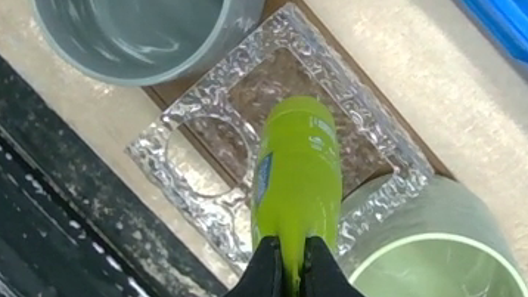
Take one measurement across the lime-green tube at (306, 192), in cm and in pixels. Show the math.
Real span ≈ 2.4 cm
Edges: (254, 192), (341, 192)
Apparent span = 341 − 254 = 87 px
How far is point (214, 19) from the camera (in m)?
0.342
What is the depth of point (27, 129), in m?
0.403
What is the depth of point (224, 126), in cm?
28.2
